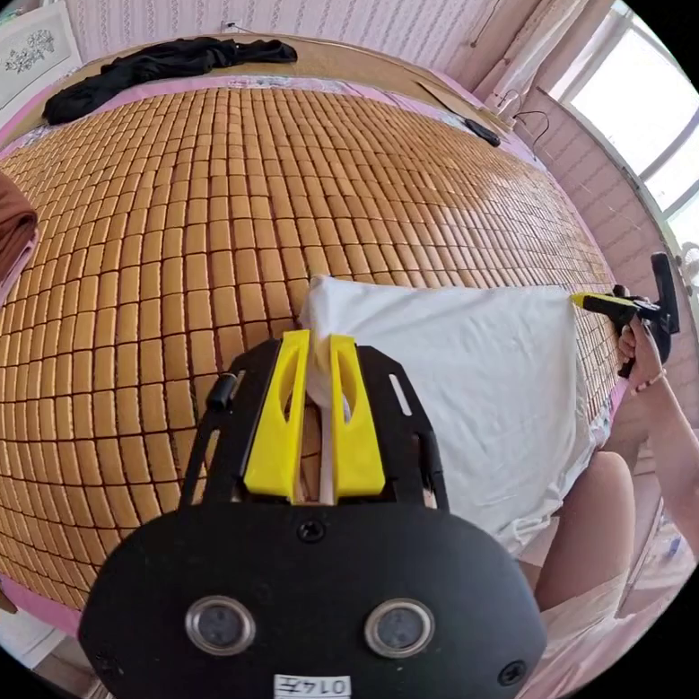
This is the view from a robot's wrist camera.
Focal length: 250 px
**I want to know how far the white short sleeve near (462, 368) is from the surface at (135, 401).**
Approximately 0.33 m

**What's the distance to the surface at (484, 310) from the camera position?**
Approximately 0.32 m

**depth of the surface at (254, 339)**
Approximately 0.21 m

